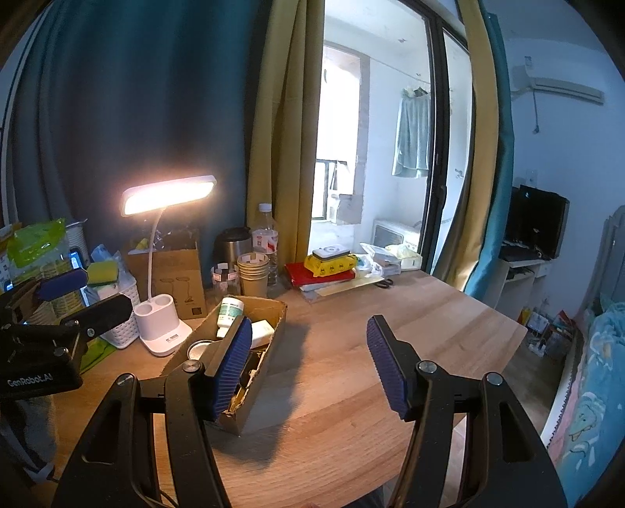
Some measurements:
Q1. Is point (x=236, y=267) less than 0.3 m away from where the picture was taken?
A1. no

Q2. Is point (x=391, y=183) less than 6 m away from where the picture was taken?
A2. yes

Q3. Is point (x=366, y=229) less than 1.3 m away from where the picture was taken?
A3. no

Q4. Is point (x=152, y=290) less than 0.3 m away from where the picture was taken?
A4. no

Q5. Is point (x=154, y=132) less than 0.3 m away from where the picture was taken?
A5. no

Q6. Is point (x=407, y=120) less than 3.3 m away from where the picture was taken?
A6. yes

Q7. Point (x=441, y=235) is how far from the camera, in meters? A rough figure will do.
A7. approx. 1.2 m

